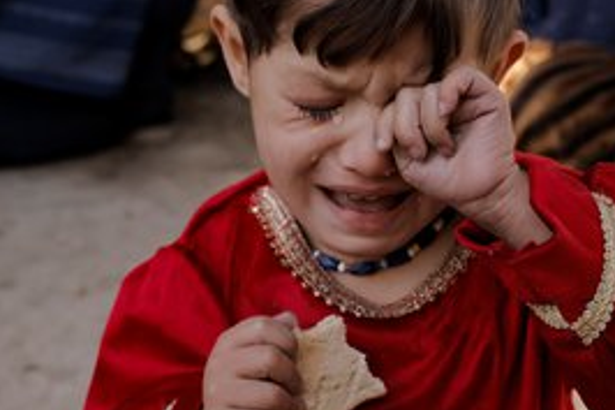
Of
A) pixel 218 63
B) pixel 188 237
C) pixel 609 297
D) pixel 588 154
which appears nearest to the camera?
pixel 609 297

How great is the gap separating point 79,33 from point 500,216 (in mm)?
3097

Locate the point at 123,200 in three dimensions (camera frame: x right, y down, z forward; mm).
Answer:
(-467, -12, 3674)

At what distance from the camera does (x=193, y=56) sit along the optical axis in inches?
191

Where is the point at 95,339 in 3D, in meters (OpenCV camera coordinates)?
(-0.41, 0.26, 2.83)

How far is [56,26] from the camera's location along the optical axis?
13.2 ft

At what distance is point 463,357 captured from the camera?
1.25m

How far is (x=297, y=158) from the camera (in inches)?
45.0

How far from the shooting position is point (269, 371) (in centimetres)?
109

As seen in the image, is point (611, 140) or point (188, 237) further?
point (611, 140)

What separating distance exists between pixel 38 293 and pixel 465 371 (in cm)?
195

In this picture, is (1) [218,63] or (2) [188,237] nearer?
(2) [188,237]

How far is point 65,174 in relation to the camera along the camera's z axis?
12.9 feet

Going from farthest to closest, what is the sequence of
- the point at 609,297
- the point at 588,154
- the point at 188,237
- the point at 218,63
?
the point at 218,63 > the point at 588,154 > the point at 188,237 > the point at 609,297

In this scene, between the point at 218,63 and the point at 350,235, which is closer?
the point at 350,235

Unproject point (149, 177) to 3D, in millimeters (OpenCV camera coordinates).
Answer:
(-423, -75, 3858)

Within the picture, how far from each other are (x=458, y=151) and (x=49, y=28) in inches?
123

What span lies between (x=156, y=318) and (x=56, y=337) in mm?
1634

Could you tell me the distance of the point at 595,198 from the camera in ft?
3.66

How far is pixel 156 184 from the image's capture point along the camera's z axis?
3.79 meters

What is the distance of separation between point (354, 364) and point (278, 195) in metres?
0.18

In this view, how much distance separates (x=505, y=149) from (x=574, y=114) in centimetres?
198

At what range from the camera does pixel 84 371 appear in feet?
8.82
